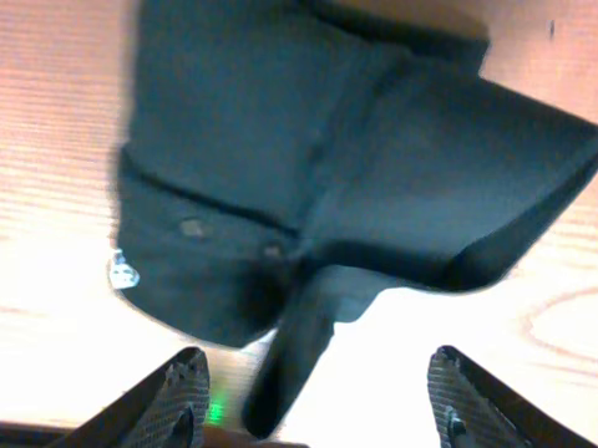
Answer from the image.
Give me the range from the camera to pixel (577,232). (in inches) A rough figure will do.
10in.
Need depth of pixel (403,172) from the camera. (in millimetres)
166mm.
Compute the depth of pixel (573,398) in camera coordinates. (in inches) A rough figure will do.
12in.
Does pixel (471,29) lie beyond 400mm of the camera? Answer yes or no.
No.
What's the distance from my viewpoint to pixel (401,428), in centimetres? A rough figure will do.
34cm.
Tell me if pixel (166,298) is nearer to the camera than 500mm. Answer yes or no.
Yes.
